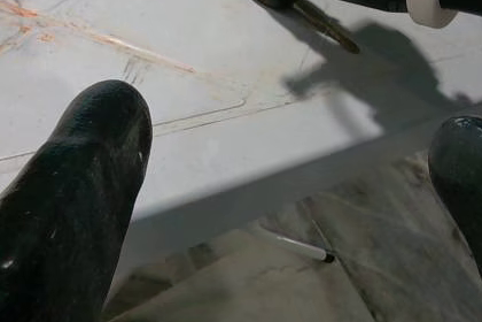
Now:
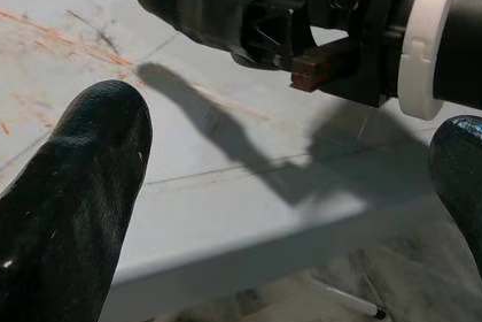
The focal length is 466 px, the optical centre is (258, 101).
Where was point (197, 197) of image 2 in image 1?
hidden
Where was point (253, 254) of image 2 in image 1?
[176, 218]
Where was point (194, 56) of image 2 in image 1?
[110, 5]
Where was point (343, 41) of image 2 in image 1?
moved
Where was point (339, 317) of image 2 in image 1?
[290, 264]
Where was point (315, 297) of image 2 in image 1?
[266, 246]
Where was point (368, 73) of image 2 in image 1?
moved
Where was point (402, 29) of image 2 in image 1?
moved
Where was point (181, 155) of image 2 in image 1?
hidden
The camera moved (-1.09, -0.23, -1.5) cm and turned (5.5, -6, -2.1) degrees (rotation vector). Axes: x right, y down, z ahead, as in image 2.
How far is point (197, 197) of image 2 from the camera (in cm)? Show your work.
Same point in image 1: hidden, so can't triangulate
Depth by eye ≈ 17.2 cm
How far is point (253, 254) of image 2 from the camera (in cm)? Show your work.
Same point in image 1: (176, 218)
Lens distortion: small
Corrected for the turn = (176, 218) rotated by (-5.5, 6, 2.1) degrees = (219, 263)
Shift in x = 219 - 253 = -34 px
Pixels from centre = 219 - 258 = -39 px
Depth = (focal length × move right - pixels from centre × move ahead) / shift = (466 × (-1.09) - (-39) × (-1.5)) / (-34) = (-507.94 - 58.5) / (-34) = -566.44 / (-34) = 16.7 cm
